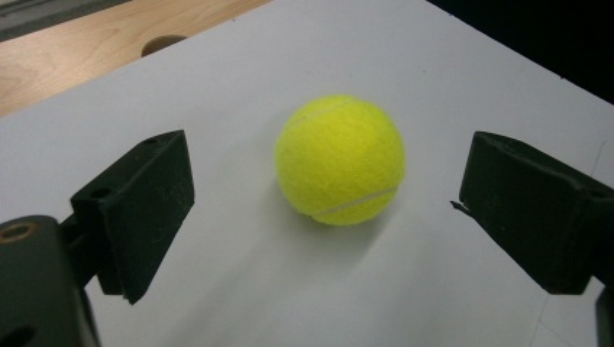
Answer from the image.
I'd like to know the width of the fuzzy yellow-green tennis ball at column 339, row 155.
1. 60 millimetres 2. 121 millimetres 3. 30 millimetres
1
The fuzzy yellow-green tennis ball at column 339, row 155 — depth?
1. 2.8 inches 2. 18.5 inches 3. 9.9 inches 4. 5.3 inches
4
